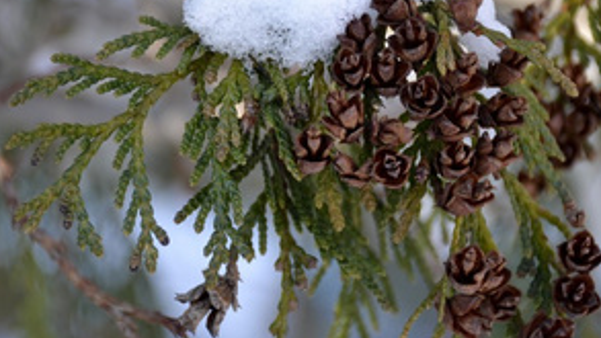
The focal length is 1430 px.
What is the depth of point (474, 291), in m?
0.253
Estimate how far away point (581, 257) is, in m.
0.259
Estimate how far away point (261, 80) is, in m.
0.262
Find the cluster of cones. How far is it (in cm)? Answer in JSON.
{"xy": [423, 101], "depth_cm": 24.7}
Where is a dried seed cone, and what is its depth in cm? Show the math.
Location: (476, 271)
Opposite edges: (446, 267), (509, 273)
Apparent span = √((509 − 446)² + (273 − 267)²) = 63 px
Actual span ≈ 1.1 cm
Distance from the camera = focal length × actual span / apparent span = 1430 × 1.1 / 63 = 25.0 cm
